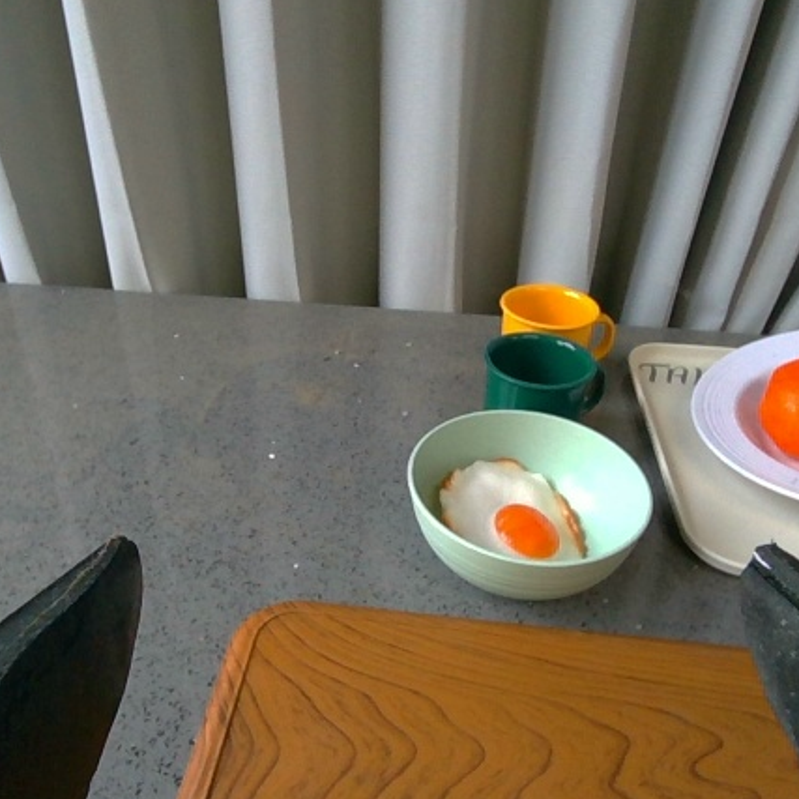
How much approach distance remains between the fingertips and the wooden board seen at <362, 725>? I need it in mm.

Looks like 135 mm.

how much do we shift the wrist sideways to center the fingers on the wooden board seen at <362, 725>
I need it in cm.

My estimate is 1.1 cm to the left.

